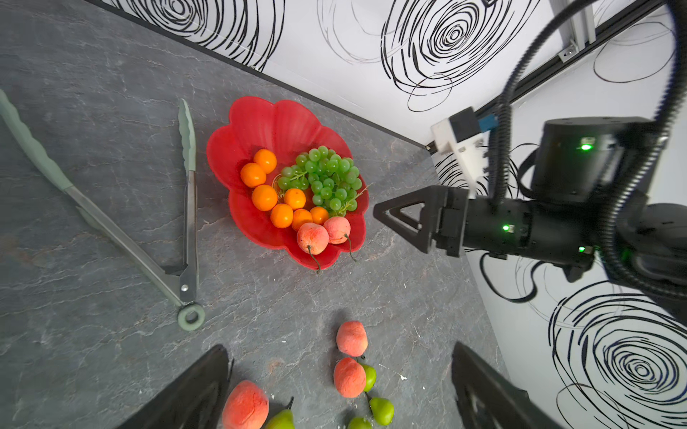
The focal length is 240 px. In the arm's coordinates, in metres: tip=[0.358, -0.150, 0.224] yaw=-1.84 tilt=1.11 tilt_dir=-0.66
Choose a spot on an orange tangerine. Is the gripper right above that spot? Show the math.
Orange tangerine: at (254, 176)
Spot straight below the gripper: (206, 361)
Offset right in the picture: about 0.002 m
Offset up in the picture: about 0.201 m
Picture right, in the arm's axes = (cos(yaw), sin(yaw)) = (cos(-1.84), sin(-1.84)) = (-0.266, -0.964)
Picture up, in the arm's axes = (-sin(yaw), cos(yaw)) = (0.964, -0.266)
Move = offset right * picture right + offset up * picture up = 0.002 * (-0.266, -0.964) + 0.201 * (0.964, -0.266) = (0.193, -0.055) m
Target = tip + move = (0.358, -0.150) + (0.193, -0.055) = (0.551, -0.205) m
Distance to move = sqrt(0.193^2 + (-0.055)^2) = 0.201 m
Lined up (within 0.02 m)? 0.201 >= 0.02, so no
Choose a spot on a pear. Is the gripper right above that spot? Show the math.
Pear: at (380, 405)
Spot straight below the gripper: (206, 361)
Offset right in the picture: about 0.230 m
Offset up in the picture: about -0.051 m
Picture right, in the arm's axes = (cos(yaw), sin(yaw)) = (cos(-1.84), sin(-1.84)) = (-0.266, -0.964)
Picture up, in the arm's axes = (-sin(yaw), cos(yaw)) = (0.964, -0.266)
Move = offset right * picture right + offset up * picture up = 0.230 * (-0.266, -0.964) + (-0.051) * (0.964, -0.266) = (-0.110, -0.208) m
Target = tip + move = (0.358, -0.150) + (-0.110, -0.208) = (0.248, -0.358) m
Distance to move = sqrt((-0.110)^2 + (-0.208)^2) = 0.235 m
Lined up (within 0.02 m)? 0.235 >= 0.02, so no
